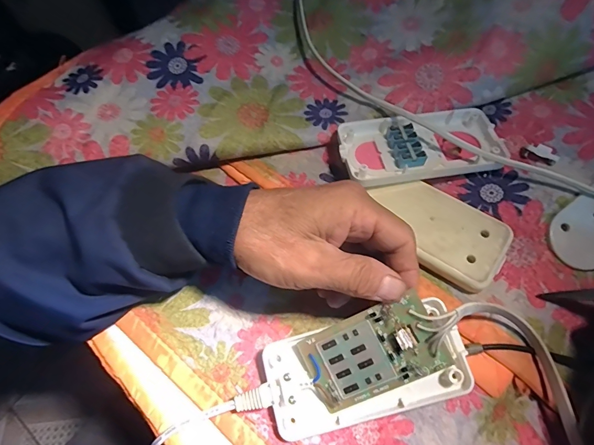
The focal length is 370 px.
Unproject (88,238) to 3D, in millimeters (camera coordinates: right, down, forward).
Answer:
(-121, 10, 213)

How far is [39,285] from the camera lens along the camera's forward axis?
9.41 inches

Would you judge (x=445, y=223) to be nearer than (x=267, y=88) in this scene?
Yes

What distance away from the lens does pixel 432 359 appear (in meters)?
0.220

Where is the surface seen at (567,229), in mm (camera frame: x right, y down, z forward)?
(192, 5, 260)

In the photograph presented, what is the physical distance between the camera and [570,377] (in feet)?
0.822

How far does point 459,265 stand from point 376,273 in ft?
0.246

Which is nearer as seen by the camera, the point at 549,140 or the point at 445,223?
the point at 445,223

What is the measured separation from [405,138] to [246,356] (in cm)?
20.3

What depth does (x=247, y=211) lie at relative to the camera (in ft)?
0.692

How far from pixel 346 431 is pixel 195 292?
0.144 meters

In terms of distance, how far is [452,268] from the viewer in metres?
0.254

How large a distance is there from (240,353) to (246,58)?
253mm

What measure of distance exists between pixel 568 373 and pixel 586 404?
22 millimetres

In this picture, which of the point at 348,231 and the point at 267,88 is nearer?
the point at 348,231

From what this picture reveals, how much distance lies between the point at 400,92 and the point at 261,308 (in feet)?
0.686

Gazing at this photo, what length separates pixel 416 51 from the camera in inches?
12.47

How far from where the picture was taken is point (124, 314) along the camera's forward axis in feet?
0.899

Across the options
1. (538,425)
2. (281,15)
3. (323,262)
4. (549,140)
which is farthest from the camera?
(281,15)

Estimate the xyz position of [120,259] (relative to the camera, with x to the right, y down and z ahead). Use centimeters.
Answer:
(-10.5, 2.2, 21.7)

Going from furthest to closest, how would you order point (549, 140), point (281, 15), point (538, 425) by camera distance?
point (281, 15) → point (549, 140) → point (538, 425)

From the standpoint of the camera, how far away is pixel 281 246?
0.204 metres

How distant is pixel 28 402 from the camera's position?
98.8cm
